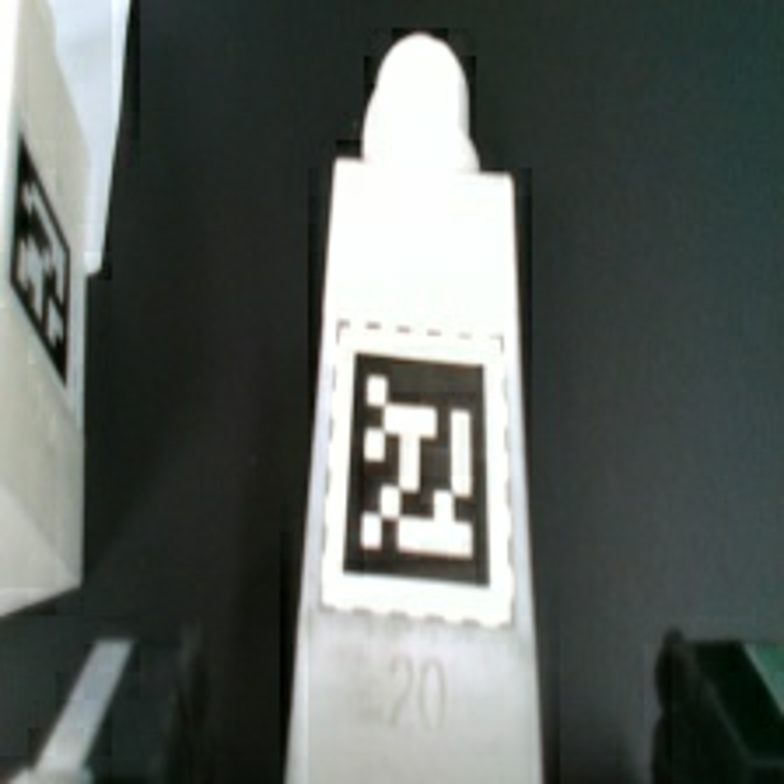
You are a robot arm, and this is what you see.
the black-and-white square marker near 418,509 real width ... 24 millimetres
